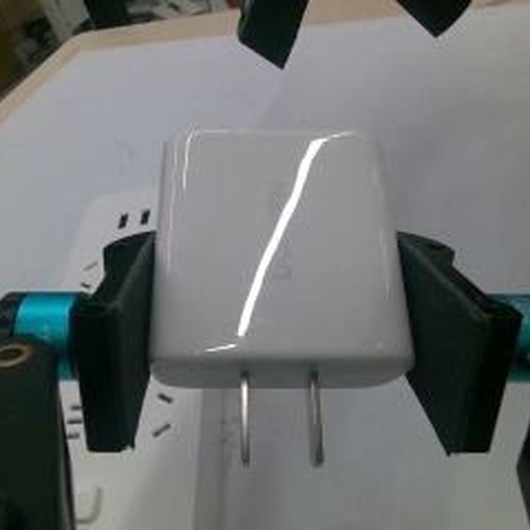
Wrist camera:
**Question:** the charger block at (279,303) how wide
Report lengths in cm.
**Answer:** 4.0 centimeters.

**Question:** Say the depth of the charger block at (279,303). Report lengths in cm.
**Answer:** 7.4 centimeters.

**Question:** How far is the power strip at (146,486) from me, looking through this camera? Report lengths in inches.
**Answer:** 6.9 inches.

